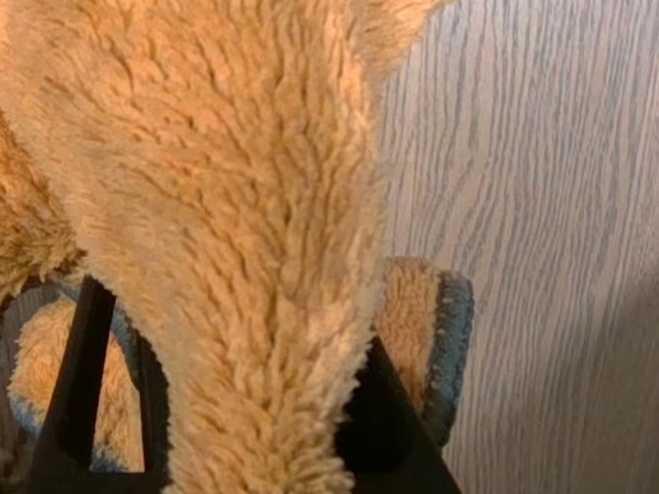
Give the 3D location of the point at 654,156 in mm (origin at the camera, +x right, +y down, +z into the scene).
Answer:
(170, -48, 488)

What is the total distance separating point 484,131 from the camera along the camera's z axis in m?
0.467

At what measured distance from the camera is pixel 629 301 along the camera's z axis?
0.524 metres

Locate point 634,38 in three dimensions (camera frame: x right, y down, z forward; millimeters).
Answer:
(150, -106, 459)

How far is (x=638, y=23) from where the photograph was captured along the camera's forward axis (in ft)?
1.497

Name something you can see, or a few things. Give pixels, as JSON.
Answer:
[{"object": "cloth", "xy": [153, 66]}]

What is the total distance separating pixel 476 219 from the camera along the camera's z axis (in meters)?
0.488

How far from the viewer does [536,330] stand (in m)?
0.525

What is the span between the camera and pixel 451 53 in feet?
1.466

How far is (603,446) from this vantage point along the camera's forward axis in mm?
569

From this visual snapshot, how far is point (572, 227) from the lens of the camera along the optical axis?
1.636 feet
